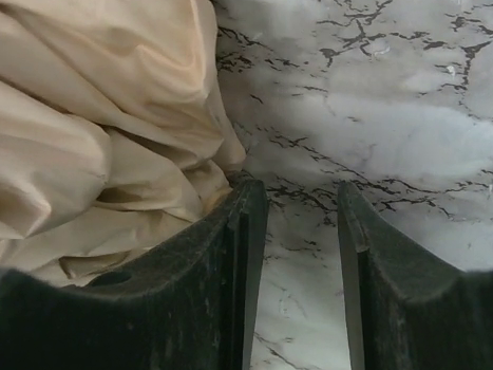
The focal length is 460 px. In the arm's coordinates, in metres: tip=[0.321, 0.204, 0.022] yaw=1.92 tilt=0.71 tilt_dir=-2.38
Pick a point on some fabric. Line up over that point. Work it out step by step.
Fabric: at (53, 146)
Going straight down, the gripper lands at: (307, 183)
Offset right in the image ~ -0.036 m
Offset up in the image ~ 0.028 m
Image right, in the arm's axes = (cos(yaw), sin(yaw)) = (cos(1.92), sin(1.92)) = (-0.342, 0.940)
Image up, in the arm's axes = (-sin(yaw), cos(yaw)) = (-0.940, -0.342)
Move = offset right * image right + offset up * image up = -0.036 * (-0.342, 0.940) + 0.028 * (-0.940, -0.342) = (-0.014, -0.043) m
Target = tip + move = (0.321, 0.204) + (-0.014, -0.043) = (0.307, 0.161) m
Distance to move = sqrt((-0.014)**2 + (-0.043)**2) = 0.045 m
Lined up to begin with (within 0.02 m)? 0.045 >= 0.02, so no
